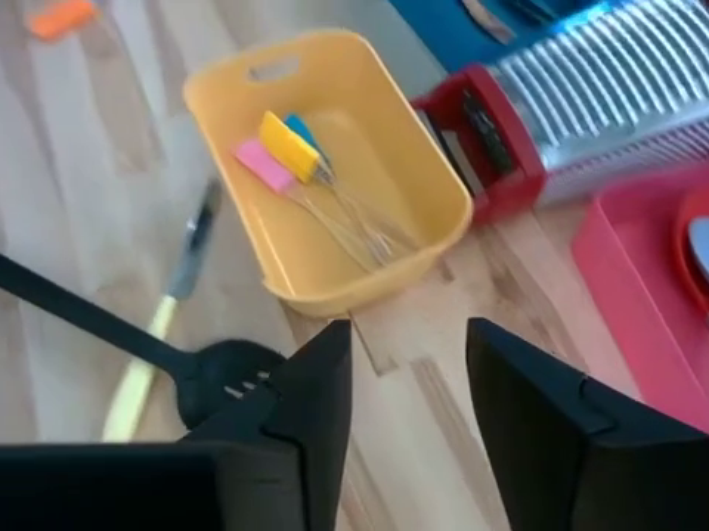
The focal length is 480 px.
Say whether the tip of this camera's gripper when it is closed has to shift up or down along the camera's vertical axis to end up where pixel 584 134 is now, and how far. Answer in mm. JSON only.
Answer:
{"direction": "up", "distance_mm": 108}

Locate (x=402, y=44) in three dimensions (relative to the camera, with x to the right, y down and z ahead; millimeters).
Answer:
(48, -220, 474)

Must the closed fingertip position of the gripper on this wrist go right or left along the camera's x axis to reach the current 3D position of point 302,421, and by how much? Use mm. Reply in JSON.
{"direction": "left", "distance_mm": 22}

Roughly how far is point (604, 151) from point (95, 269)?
1.256 feet

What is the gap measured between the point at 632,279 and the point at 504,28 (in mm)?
301

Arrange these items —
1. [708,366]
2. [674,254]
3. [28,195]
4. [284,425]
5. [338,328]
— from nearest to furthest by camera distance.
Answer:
[284,425]
[338,328]
[708,366]
[674,254]
[28,195]

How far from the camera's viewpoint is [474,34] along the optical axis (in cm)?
46.8

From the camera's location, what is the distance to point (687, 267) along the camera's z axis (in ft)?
1.159

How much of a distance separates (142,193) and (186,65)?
0.471 ft

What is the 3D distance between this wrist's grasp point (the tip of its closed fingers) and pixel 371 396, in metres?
0.239

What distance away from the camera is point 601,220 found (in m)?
0.324

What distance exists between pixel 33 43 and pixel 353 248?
377 millimetres

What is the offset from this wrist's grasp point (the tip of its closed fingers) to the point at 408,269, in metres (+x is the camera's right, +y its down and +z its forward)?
(0.020, -0.016, 0.200)

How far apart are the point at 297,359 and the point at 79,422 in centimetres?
31.3

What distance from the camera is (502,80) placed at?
1.126 ft

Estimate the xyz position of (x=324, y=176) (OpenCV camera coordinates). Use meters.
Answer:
(-0.024, -0.074, 0.398)

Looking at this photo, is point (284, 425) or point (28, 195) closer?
point (284, 425)

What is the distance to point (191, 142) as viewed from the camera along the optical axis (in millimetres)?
423

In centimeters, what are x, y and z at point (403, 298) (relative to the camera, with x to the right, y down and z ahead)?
(3.8, 2.5, 36.6)

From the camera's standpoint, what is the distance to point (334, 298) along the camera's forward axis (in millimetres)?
291

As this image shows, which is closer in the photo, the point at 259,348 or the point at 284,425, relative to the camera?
the point at 284,425

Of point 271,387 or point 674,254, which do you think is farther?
point 674,254

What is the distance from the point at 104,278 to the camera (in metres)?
0.371

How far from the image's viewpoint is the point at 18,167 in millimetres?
411

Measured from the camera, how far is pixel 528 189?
0.334 m

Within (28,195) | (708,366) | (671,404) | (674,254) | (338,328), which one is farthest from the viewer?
(28,195)

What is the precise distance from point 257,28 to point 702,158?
415 mm
